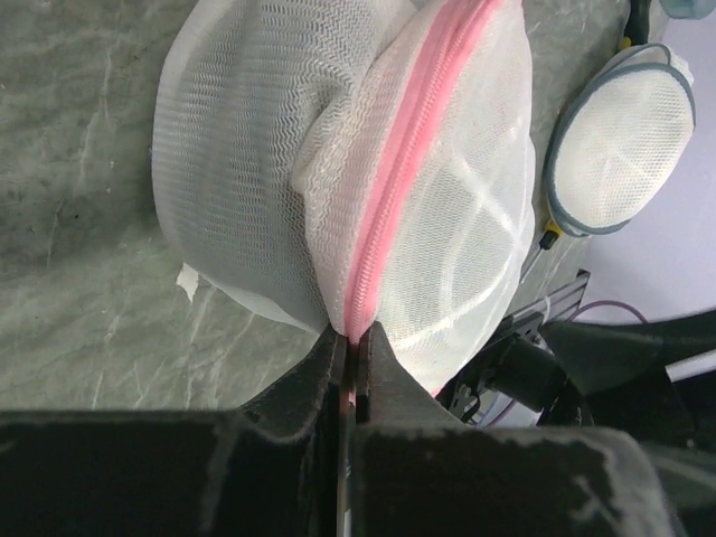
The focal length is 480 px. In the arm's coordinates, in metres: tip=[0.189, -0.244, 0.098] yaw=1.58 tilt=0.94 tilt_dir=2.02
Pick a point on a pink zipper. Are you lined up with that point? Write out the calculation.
Pink zipper: pixel (424, 106)
Going straight down, the gripper lands at: (198, 244)
Offset right in the image ~ 0.009 m
Offset up in the image ~ 0.067 m
Image right, in the arm's axes = (cos(yaw), sin(yaw)) = (cos(1.58), sin(1.58)) = (-0.009, 1.000)
Image up, in the arm's axes = (-sin(yaw), cos(yaw)) = (-1.000, -0.009)
Move = offset right * image right + offset up * image up = 0.009 * (-0.009, 1.000) + 0.067 * (-1.000, -0.009) = (-0.067, 0.008) m
Target = tip + move = (0.189, -0.244) + (-0.067, 0.008) = (0.122, -0.236) m
Distance to move = sqrt((-0.067)**2 + 0.008**2) = 0.067 m
Lined up (within 0.02 m)? 0.067 >= 0.02, so no
